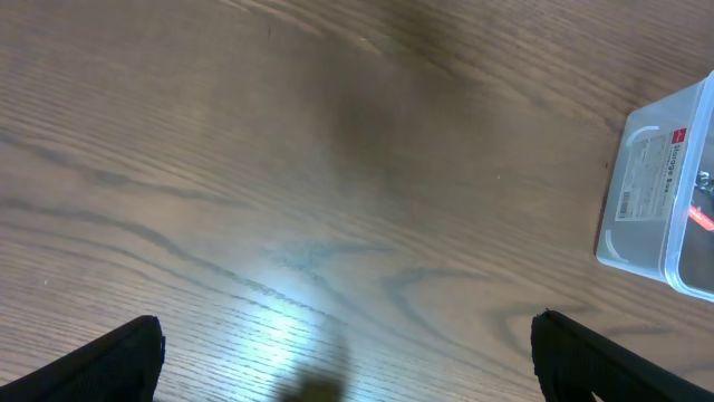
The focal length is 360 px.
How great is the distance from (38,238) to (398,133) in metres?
0.354

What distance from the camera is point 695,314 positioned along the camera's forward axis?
37.5cm

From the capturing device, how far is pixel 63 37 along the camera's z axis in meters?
0.341

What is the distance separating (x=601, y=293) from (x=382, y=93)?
0.993 ft

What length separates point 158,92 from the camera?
1.133 feet

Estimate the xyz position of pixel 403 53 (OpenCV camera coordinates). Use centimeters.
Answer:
(4.4, -14.9, 36.3)

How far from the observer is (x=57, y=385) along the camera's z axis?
63mm

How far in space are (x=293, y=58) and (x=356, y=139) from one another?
0.100m

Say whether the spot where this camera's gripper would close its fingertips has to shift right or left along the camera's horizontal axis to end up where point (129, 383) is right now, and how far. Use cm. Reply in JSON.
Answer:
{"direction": "left", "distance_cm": 5.1}

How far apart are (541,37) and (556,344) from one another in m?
0.382

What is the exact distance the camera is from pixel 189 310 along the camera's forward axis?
340 mm

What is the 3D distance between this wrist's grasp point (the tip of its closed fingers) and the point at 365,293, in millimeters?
262

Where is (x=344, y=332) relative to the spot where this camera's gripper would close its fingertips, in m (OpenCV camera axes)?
(-0.014, 0.092, 0.254)

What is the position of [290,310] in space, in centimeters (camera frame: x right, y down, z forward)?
(-6.6, 10.5, 34.6)

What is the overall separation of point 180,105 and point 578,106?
0.401m

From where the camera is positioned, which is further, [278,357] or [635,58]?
[635,58]

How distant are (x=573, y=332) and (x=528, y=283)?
1.033 feet

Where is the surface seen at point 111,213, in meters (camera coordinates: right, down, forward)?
(-0.234, 0.012, 0.339)

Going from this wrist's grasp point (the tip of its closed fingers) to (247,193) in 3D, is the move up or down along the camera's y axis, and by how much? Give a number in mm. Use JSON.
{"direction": "up", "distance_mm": 41}

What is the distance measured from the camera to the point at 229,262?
13.54 inches

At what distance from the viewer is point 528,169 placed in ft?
1.204

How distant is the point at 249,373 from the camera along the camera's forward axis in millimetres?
342

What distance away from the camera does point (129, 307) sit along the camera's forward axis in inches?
13.26

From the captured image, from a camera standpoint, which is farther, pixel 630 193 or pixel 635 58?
pixel 635 58

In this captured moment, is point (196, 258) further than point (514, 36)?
No
